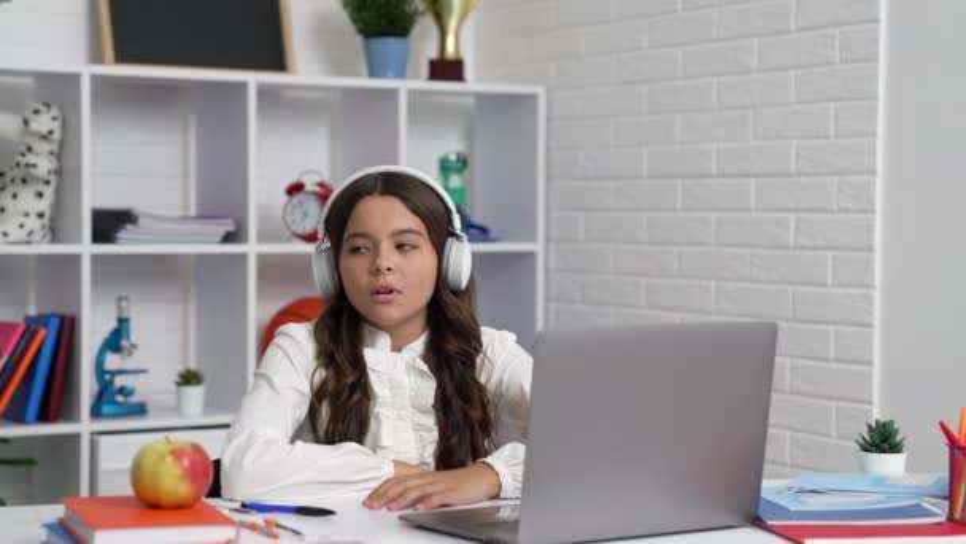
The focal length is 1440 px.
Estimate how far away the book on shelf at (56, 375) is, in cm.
361.9
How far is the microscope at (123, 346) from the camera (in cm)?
374.8
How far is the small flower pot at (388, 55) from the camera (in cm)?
406.6
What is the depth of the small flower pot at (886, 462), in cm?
206.2
